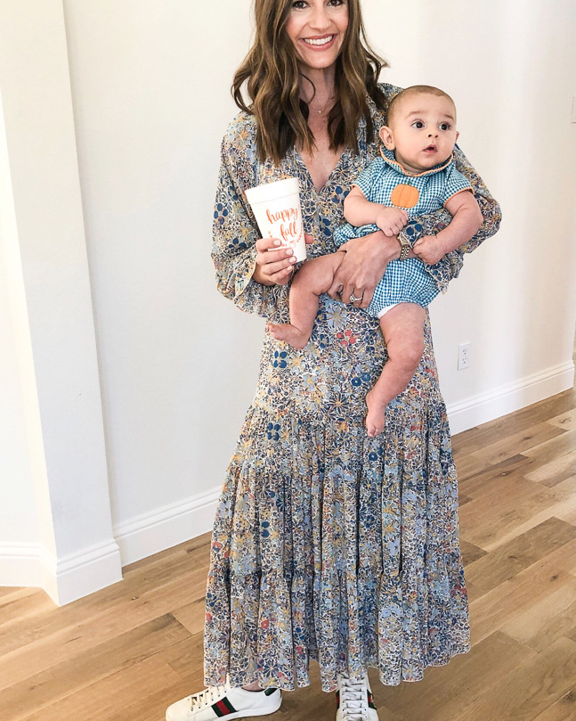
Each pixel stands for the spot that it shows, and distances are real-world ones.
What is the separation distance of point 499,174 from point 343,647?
79.2 inches

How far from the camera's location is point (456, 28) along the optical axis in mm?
2553

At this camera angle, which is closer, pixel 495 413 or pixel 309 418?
pixel 309 418

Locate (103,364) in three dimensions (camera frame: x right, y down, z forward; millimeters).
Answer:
(-495, 9, 2062)

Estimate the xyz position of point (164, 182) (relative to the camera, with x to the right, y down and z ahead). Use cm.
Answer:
(-33, -48, 203)

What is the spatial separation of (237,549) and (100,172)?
1025 millimetres

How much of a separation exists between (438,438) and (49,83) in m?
1.17

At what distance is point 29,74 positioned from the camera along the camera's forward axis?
169cm

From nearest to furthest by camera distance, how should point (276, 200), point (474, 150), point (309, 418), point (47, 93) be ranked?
1. point (276, 200)
2. point (309, 418)
3. point (47, 93)
4. point (474, 150)

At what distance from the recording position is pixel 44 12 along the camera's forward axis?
5.52ft

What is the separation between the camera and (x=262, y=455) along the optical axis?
4.63 feet

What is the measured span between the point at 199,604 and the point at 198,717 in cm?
44

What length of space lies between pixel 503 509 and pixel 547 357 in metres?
1.15

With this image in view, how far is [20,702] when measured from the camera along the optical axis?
1.74m

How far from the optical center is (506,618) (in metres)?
1.98

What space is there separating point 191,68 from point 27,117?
49 centimetres

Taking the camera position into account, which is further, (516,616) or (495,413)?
(495,413)

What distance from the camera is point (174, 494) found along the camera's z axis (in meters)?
2.30

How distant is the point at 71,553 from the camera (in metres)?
2.07

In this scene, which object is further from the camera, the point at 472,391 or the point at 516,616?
the point at 472,391

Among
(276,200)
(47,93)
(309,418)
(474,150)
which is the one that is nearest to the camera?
(276,200)

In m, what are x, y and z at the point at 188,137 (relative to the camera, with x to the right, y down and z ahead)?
(-0.27, -0.60, 2.04)

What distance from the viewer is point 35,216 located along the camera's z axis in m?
1.78
